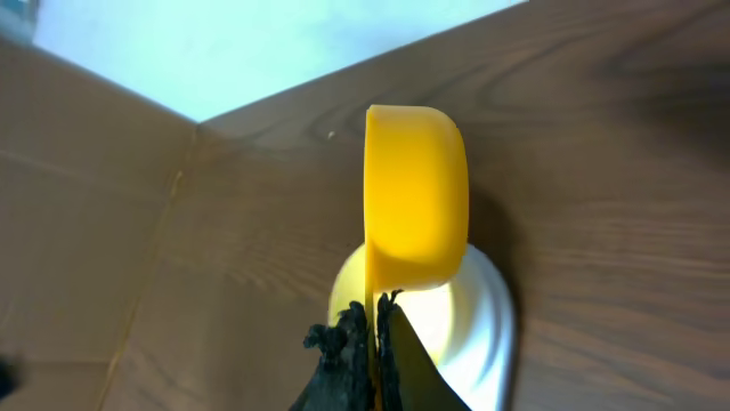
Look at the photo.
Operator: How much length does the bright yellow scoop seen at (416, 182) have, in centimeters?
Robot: 5.4 centimeters.
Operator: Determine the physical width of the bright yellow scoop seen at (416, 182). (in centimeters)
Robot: 2.9 centimeters.
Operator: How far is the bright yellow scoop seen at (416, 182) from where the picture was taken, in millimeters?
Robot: 101 millimeters.
